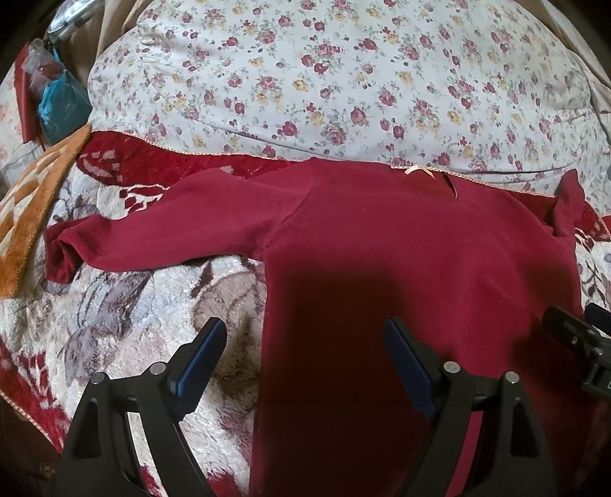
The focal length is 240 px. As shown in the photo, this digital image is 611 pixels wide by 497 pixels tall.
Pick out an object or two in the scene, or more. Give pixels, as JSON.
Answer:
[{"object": "orange mat", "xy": [34, 207]}]

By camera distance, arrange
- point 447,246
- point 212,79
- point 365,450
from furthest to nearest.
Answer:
point 212,79 → point 447,246 → point 365,450

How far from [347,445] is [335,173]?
269 mm

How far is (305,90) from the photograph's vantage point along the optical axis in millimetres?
306

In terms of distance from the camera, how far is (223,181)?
0.22 m

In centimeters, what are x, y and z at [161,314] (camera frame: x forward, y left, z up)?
(15.1, 11.0, -4.5)

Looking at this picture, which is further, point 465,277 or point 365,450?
point 465,277

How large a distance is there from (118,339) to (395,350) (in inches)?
7.50

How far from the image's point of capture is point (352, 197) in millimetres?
234

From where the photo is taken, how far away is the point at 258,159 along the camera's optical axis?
0.35m

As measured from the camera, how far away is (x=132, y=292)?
0.16m

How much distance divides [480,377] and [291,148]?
37.7 cm

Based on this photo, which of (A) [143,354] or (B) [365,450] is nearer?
(B) [365,450]

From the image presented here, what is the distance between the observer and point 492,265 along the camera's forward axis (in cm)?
16.4

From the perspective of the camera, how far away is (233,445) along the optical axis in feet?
0.33

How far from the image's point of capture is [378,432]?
0.10 metres

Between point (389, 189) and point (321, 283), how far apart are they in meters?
0.17

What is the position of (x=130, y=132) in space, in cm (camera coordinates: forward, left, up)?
(33.5, 36.4, 25.6)
